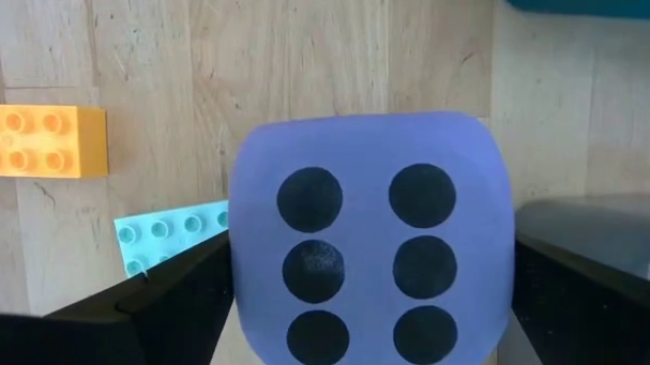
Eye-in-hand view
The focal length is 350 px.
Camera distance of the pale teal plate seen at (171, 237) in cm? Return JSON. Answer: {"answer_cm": 16.3}
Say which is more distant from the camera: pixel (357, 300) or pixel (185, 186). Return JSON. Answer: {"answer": "pixel (185, 186)"}
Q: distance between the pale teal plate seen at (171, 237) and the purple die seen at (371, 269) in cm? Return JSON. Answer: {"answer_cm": 11.3}
